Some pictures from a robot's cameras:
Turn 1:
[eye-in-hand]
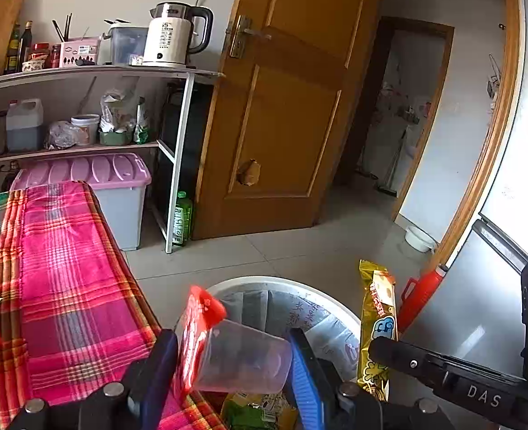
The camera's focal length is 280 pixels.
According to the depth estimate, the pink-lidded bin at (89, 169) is 896 millimetres from the camera.
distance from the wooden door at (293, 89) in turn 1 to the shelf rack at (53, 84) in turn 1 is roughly 1033 millimetres
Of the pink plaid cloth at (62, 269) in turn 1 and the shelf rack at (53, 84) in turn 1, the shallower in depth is the pink plaid cloth.
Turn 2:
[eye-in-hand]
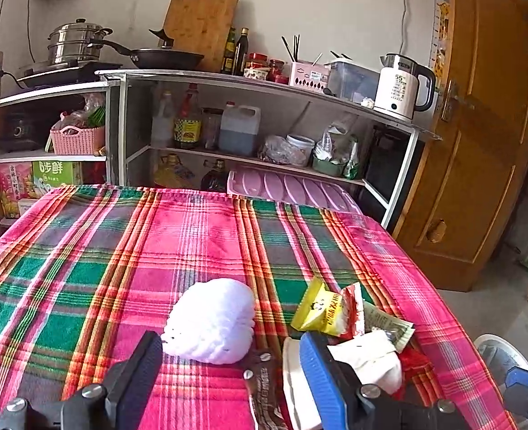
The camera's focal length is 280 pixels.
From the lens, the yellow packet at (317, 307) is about 228 millimetres away.
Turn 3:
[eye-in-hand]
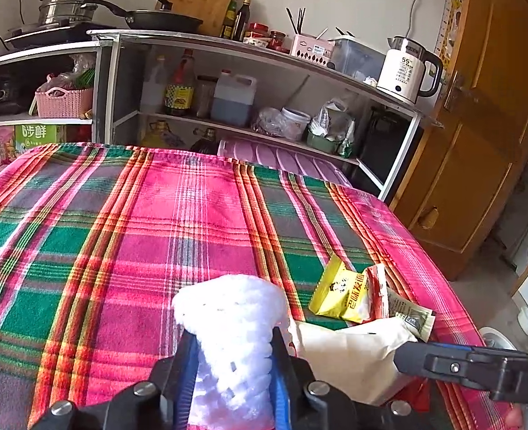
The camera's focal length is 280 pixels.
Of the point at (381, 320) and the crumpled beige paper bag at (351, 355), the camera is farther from the point at (381, 320).
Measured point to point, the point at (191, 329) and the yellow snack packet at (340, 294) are 127 millimetres apart.
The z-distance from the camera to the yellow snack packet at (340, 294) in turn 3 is 198 millimetres.
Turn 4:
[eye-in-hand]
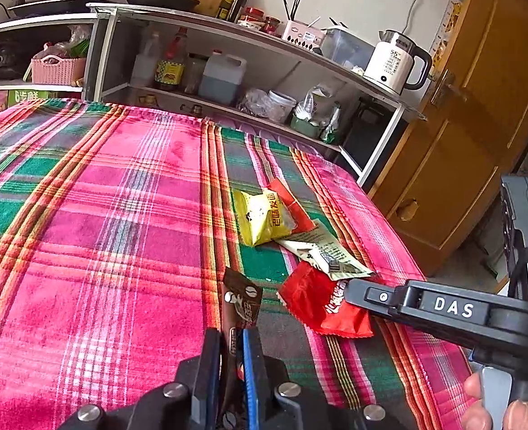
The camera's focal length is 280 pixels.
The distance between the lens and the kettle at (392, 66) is 773 millimetres.
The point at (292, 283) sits 189 millimetres from the camera.
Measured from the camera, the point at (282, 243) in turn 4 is 226 millimetres away.
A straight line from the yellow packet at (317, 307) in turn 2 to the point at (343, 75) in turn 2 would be 1025 millimetres long.
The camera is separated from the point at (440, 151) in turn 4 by 1029 millimetres.
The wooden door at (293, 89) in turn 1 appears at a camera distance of 1125 millimetres.
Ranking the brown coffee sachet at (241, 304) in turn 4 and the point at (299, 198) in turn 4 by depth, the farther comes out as the point at (299, 198) in turn 4.
